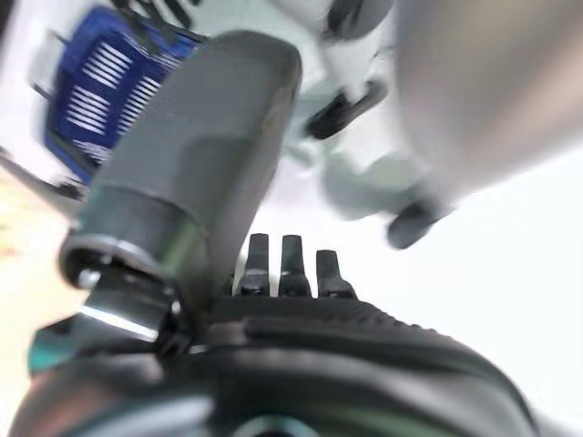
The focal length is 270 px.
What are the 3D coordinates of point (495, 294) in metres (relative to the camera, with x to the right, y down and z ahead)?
(0.365, 0.121, 0.444)

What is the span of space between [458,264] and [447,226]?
0.215ft

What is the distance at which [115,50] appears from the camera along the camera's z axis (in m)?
0.61

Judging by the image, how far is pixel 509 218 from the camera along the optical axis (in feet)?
1.48

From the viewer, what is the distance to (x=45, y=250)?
1.000 feet

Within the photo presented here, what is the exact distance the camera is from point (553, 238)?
0.43 metres

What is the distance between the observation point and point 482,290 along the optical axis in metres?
0.45

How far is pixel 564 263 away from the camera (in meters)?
0.42

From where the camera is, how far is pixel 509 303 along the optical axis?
0.44 meters

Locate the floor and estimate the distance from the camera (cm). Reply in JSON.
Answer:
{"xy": [509, 273], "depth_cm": 44.1}

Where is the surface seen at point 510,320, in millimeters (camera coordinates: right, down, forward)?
(382, 158, 432)

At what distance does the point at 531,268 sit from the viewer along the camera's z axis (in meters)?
0.43
